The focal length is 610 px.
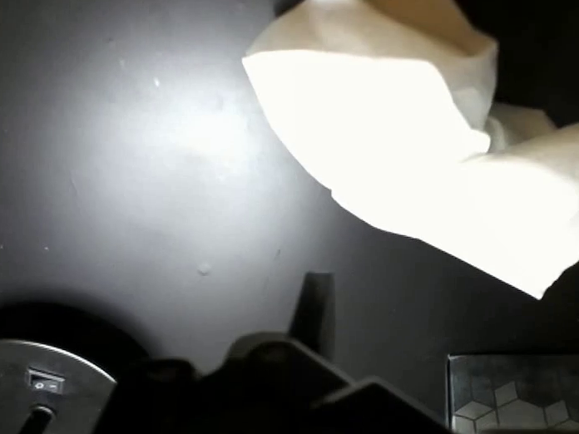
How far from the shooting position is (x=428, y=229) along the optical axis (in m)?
0.280

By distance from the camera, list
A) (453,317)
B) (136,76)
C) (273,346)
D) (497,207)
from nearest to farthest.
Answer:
(273,346) < (497,207) < (136,76) < (453,317)

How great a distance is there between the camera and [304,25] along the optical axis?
242mm

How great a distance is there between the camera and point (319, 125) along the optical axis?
250 mm

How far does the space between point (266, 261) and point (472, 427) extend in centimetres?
14.1

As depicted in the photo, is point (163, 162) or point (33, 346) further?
point (33, 346)

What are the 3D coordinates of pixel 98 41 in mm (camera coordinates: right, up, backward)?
(-81, 76, -283)

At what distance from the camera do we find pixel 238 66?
27.7 centimetres

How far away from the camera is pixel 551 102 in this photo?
0.851 feet

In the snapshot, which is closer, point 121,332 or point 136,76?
point 136,76

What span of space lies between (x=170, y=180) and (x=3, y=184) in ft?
0.284

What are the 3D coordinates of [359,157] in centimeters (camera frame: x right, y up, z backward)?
(3.0, 2.5, -25.6)

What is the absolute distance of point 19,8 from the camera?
0.281 m

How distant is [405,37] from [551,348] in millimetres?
215

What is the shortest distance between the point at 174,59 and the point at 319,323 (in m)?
0.185

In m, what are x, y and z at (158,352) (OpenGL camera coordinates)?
(-0.079, -0.084, -0.391)

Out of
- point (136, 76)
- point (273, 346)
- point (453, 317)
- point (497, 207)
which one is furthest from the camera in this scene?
point (453, 317)

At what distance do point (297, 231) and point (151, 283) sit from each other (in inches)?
3.69

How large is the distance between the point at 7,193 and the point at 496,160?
9.73 inches

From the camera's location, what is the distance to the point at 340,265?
331 millimetres

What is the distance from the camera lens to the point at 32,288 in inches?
14.80

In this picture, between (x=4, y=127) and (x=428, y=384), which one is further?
(x=428, y=384)

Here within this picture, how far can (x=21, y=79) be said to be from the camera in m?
0.300
